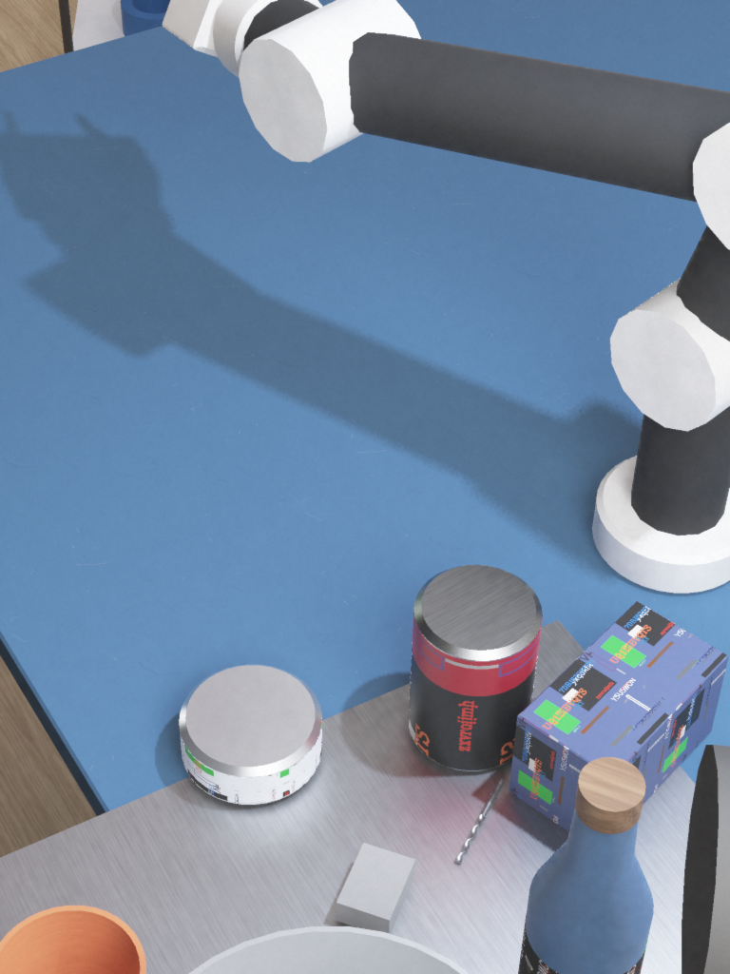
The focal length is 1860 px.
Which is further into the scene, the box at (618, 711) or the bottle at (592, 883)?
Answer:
box
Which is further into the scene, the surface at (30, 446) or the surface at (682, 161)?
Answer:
surface at (30, 446)
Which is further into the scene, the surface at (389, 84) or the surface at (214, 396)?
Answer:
surface at (214, 396)
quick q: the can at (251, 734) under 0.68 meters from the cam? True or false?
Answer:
False.
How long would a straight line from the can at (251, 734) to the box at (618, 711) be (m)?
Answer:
0.214
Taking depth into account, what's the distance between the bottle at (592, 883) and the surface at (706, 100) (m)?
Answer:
0.438
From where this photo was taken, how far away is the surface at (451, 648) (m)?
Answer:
1.049
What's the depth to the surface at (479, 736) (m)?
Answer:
1.094
